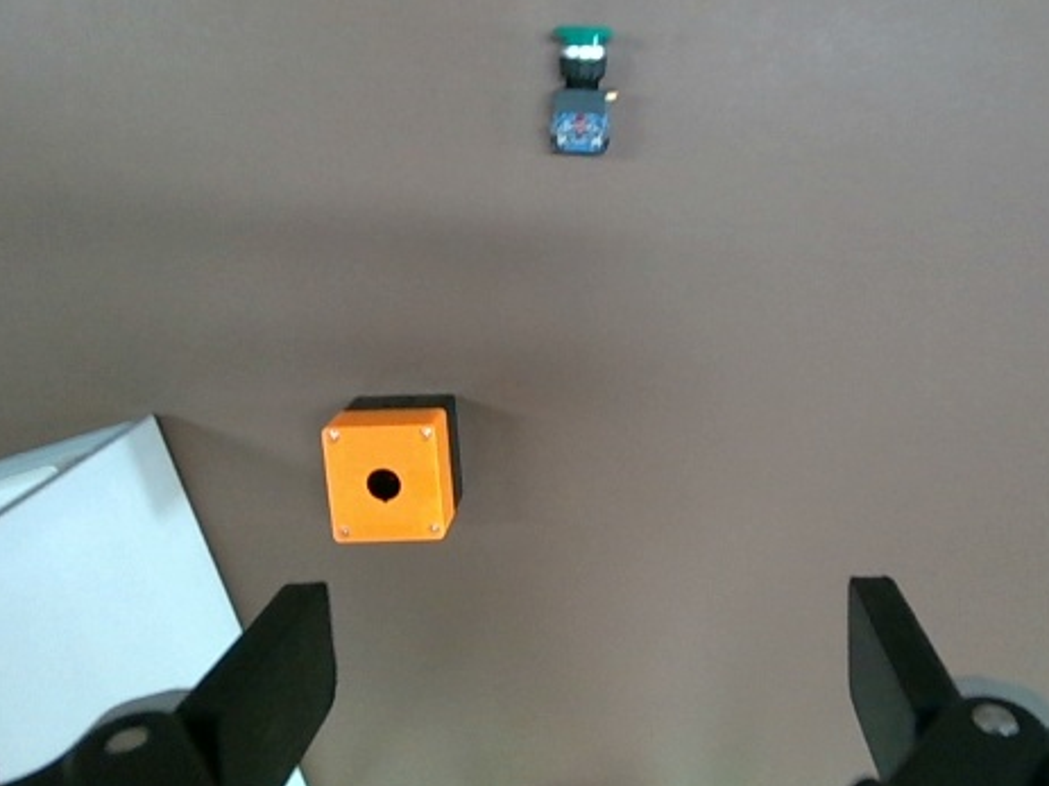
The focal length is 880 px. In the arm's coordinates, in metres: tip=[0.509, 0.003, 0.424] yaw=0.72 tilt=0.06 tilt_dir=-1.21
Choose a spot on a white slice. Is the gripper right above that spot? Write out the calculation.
White slice: pixel (55, 612)
Where the gripper would land: (639, 254)
Gap right in the image ≈ -0.312 m
Gap up in the image ≈ -0.168 m
Image right, in the arm's axes = (cos(yaw), sin(yaw)) = (cos(0.72), sin(0.72)) = (0.752, 0.659)
Image up, in the arm's axes = (-sin(yaw), cos(yaw)) = (-0.659, 0.752)
Move = gap right × image right + gap up × image up = -0.312 × (0.752, 0.659) + (-0.168) × (-0.659, 0.752) = (-0.124, -0.332) m
Goal = tip + move = (0.509, 0.003) + (-0.124, -0.332) = (0.385, -0.329) m
Length of the move = √((-0.124)² + (-0.332)²) = 0.354 m
Lined up (within 0.02 m)? 0.354 ≥ 0.02, so no
